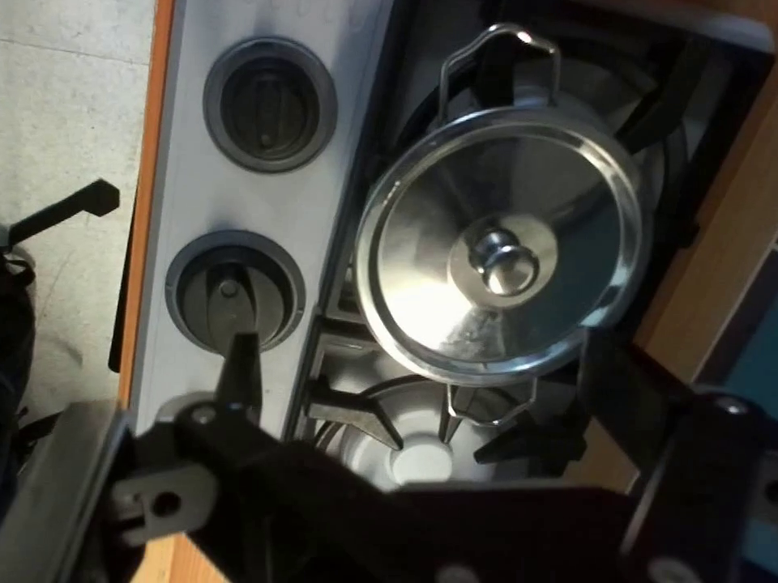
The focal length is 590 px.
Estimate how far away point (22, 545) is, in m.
0.081
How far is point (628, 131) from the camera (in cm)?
21.9
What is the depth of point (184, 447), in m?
0.107
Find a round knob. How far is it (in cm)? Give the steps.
Position in the image: (504, 260)
Opposite edges: (479, 240), (528, 288)
Size in pixels = √((528 − 479)² + (288 − 240)²) = 69 px
Actual size ≈ 2.2 cm
Distance = focal length × actual size / size in pixels = 590 × 2.2 / 69 = 18.8 cm
